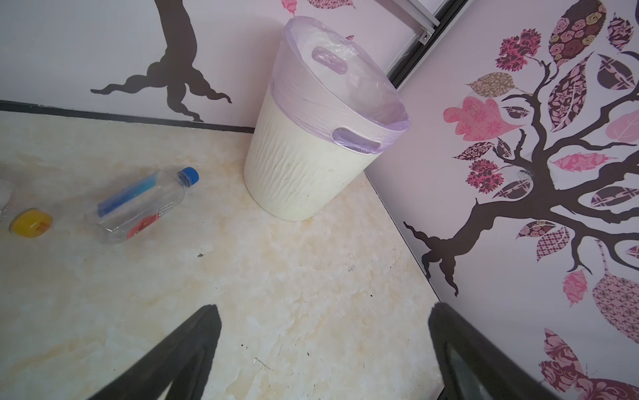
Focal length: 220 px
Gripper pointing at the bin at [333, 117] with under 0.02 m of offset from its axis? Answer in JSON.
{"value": false}

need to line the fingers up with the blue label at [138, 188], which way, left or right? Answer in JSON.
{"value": "left"}

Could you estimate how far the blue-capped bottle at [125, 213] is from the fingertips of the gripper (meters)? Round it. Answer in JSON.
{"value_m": 0.41}

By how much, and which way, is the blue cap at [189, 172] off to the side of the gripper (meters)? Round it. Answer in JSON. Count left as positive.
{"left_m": 0.25}

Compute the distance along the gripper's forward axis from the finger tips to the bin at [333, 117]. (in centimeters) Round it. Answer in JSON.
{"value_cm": 26}

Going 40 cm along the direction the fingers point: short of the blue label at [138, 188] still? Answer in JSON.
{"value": false}

